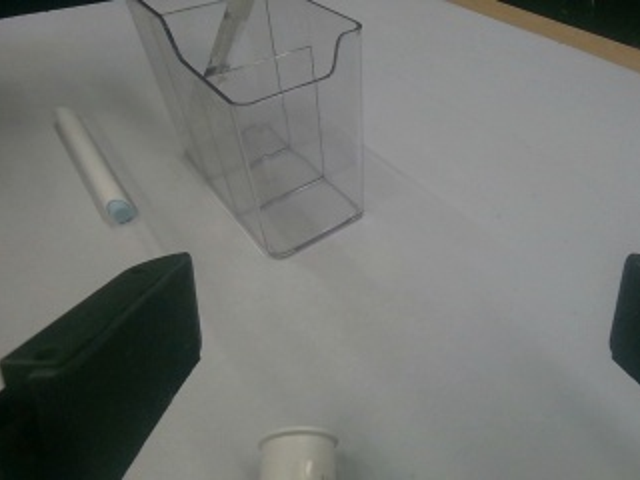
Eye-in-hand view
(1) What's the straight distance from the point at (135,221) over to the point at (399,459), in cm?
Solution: 18.9 cm
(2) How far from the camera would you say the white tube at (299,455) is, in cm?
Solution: 13.5 cm
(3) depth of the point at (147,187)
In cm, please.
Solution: 27.5 cm
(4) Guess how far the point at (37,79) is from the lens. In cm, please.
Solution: 38.9 cm
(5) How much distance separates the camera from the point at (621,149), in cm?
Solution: 27.2 cm
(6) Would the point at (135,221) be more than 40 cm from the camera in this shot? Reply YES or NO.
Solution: NO
